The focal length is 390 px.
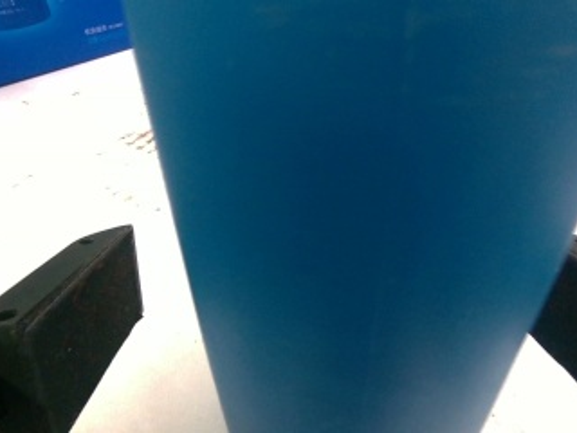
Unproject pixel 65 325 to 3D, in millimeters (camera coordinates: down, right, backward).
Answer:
(18, -37, -65)

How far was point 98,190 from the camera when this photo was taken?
0.226 metres

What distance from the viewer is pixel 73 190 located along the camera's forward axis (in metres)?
0.227

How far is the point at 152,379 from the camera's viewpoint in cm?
13.2

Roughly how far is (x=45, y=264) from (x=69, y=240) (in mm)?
134

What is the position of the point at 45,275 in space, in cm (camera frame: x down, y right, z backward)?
(1.0, -4.3, -6.9)

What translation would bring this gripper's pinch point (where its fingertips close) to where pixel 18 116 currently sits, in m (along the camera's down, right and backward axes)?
(-0.088, -0.229, -0.205)

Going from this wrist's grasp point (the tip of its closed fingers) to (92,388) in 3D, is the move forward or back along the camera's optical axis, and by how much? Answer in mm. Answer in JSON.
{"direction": "back", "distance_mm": 39}

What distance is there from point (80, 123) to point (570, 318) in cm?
32.4

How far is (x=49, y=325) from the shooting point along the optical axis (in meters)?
0.061

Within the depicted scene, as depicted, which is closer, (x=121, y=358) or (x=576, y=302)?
(x=576, y=302)

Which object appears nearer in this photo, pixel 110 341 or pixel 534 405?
pixel 110 341

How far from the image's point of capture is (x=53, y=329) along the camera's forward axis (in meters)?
0.061

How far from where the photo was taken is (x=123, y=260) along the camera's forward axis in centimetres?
8.4

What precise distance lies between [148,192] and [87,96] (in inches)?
7.20

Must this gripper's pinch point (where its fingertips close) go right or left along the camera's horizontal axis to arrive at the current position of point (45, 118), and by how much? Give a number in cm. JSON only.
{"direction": "left", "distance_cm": 20.2}

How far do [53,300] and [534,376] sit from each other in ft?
0.467

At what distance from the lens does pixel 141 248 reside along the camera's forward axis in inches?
7.31

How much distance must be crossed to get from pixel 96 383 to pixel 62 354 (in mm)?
15

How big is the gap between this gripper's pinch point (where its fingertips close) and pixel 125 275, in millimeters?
52

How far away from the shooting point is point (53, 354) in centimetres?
6.2

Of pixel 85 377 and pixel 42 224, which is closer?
pixel 85 377

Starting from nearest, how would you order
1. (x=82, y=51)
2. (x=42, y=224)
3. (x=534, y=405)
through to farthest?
(x=534, y=405)
(x=42, y=224)
(x=82, y=51)

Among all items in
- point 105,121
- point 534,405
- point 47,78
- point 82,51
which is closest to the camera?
point 534,405

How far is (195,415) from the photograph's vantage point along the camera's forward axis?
123 millimetres

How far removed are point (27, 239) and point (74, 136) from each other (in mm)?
117

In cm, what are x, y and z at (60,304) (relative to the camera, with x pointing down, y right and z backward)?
(1.4, -3.7, -6.3)
